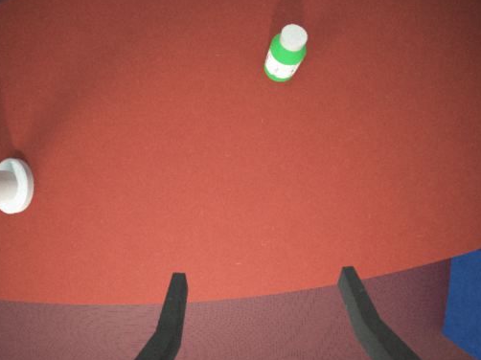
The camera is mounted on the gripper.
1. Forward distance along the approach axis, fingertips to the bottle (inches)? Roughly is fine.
10 inches
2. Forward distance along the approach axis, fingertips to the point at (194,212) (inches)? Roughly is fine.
10 inches
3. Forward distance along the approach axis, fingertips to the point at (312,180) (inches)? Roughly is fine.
10 inches
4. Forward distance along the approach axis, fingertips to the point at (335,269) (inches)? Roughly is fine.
8 inches
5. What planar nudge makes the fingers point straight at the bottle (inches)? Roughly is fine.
Right 2 inches, up 3 inches
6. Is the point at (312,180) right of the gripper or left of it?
Right
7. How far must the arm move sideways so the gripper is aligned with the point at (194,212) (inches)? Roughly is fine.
Left 3 inches
